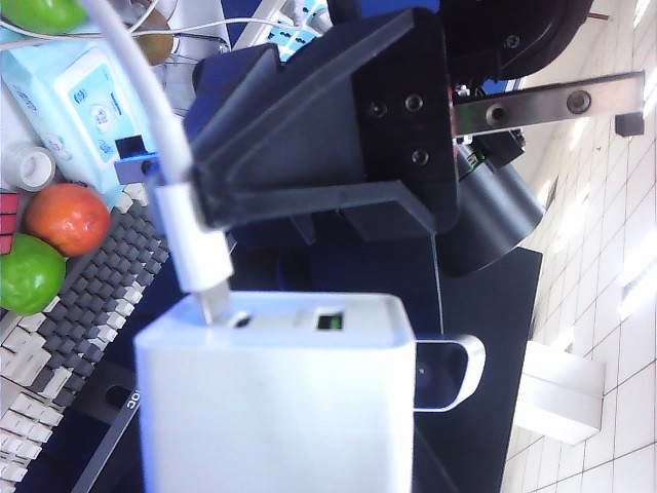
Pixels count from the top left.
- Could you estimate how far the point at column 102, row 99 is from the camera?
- About 48.5 centimetres.
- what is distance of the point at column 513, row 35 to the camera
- About 18.4 centimetres.
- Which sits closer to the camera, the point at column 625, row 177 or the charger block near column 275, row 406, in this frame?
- The charger block near column 275, row 406.
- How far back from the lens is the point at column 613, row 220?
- About 269.5 centimetres.
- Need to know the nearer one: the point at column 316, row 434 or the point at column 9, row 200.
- The point at column 316, row 434.
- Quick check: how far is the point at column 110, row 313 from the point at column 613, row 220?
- About 283.7 centimetres.
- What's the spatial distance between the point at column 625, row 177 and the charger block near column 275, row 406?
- About 317.5 centimetres.
